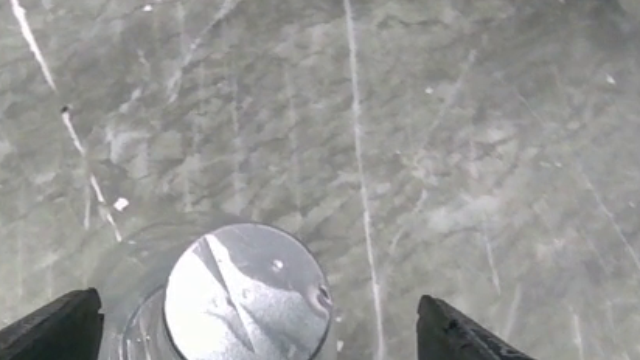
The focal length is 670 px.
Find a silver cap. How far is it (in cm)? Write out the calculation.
Location: (247, 303)
Opposite edges: (174, 342), (320, 269)
Span in the image = sqrt((320 - 174)**2 + (342 - 269)**2) = 163 px
Physical span ~ 3.1 cm
Distance from the camera = focal length * physical span / span in the image = 670 * 3.1 / 163 = 12.7 cm
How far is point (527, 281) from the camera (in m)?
0.406
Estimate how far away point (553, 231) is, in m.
0.418
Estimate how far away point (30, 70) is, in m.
0.376
